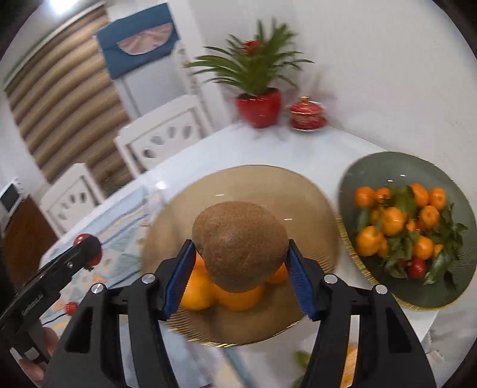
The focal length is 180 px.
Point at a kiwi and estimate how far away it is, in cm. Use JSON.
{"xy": [241, 240], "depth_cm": 9.2}
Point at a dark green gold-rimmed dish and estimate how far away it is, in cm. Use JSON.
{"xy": [383, 169], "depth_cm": 24.3}
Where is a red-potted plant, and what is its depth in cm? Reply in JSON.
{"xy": [250, 65], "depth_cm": 42.1}
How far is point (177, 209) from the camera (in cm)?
30.3
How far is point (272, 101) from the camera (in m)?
0.49
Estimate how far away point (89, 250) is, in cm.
10.7
